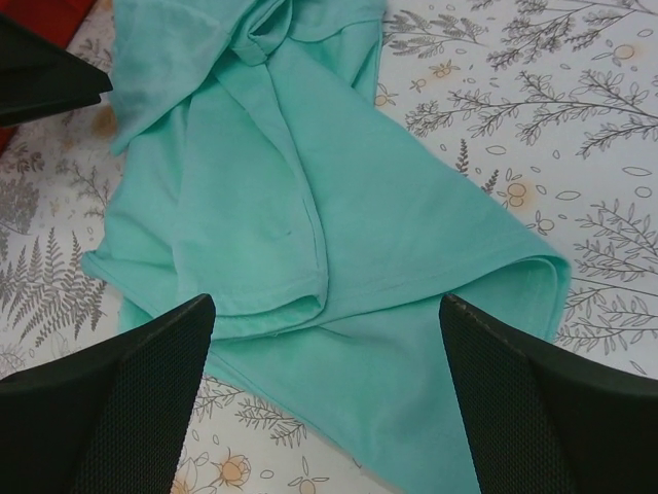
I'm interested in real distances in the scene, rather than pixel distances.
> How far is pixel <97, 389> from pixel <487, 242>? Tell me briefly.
Approximately 18.4 centimetres.
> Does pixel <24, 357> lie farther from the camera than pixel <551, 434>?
yes
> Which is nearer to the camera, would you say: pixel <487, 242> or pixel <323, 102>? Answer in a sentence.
I'd say pixel <487, 242>.
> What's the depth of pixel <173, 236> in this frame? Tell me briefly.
25.9 centimetres from the camera.
